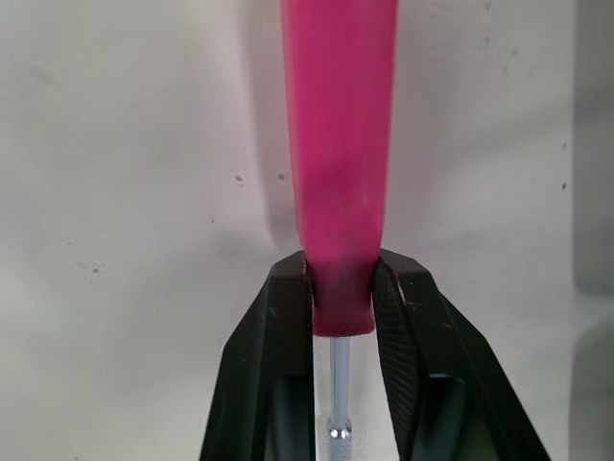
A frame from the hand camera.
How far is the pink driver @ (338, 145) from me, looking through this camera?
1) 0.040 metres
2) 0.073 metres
2
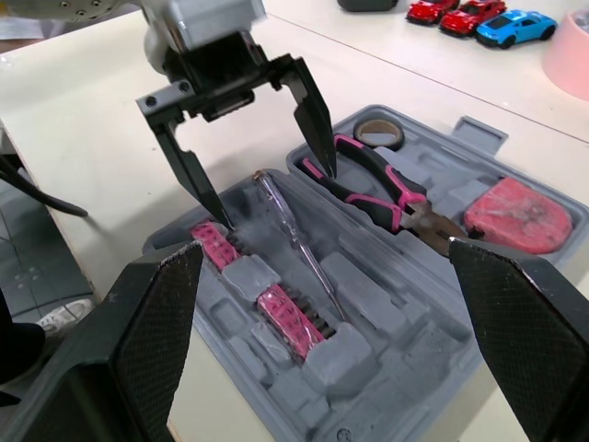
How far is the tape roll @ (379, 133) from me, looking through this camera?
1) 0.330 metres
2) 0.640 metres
1
